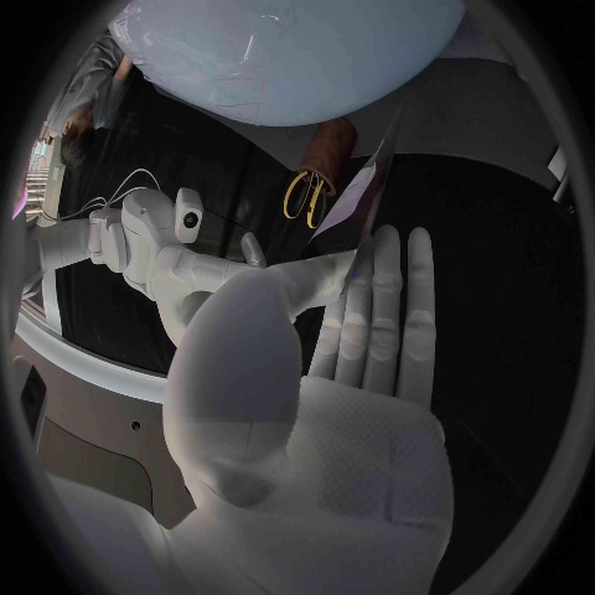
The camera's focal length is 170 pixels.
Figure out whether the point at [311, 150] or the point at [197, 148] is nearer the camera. point at [311, 150]
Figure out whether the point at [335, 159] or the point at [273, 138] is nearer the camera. point at [335, 159]
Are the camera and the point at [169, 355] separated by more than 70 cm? Yes
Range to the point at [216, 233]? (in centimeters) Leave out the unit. 101.7
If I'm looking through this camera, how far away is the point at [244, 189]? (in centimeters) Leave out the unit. 96.8
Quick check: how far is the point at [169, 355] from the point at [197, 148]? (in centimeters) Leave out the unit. 121.9
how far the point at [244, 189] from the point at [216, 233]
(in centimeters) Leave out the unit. 30.2
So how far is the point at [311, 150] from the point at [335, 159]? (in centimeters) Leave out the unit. 4.6
